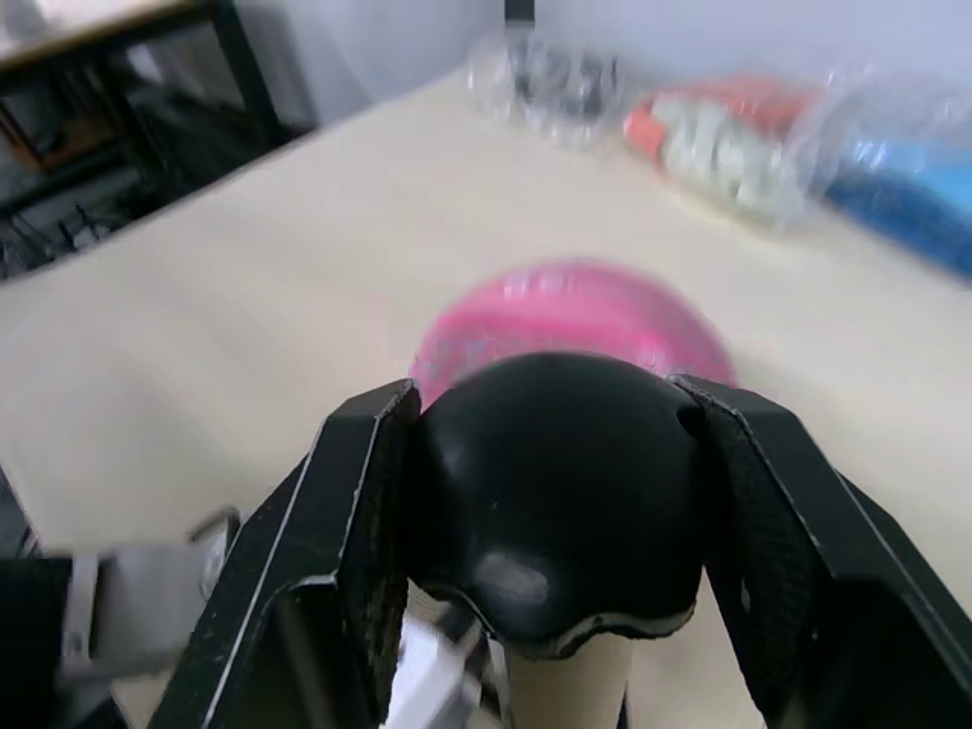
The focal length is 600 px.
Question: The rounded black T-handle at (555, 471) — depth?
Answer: about 7.3 centimetres

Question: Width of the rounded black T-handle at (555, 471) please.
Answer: about 3.7 centimetres

